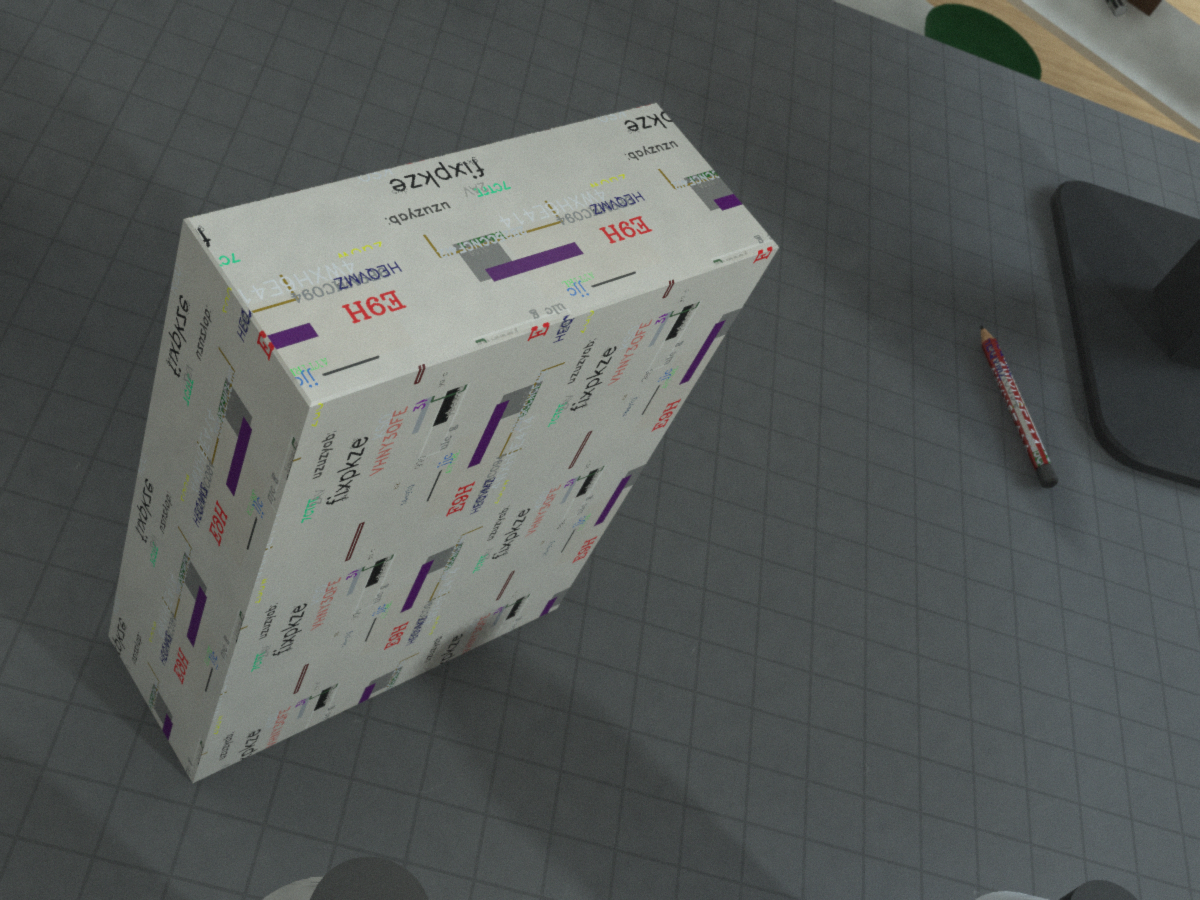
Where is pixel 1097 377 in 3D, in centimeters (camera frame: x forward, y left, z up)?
(81.9, -26.7, 3.9)

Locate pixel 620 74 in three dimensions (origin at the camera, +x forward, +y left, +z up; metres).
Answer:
(0.852, -0.011, 0.210)

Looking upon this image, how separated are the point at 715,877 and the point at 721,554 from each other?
150mm

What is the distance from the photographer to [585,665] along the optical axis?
61.5 centimetres

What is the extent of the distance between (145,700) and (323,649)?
84mm

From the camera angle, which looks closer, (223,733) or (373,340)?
(373,340)

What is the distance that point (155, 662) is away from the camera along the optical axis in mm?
521

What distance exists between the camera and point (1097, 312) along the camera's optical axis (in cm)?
85.3

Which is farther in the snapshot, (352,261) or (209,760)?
(209,760)

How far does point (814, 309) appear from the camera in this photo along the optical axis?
790 millimetres

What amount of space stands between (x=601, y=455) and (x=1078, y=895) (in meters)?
0.201

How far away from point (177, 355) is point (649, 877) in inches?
10.77

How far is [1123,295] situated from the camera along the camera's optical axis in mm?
871

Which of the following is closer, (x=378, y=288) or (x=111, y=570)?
(x=378, y=288)

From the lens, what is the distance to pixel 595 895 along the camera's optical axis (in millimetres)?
558

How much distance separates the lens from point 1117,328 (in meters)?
0.851

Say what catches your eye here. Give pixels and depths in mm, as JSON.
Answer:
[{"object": "box", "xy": [410, 415], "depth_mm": 404}]

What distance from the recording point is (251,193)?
705mm
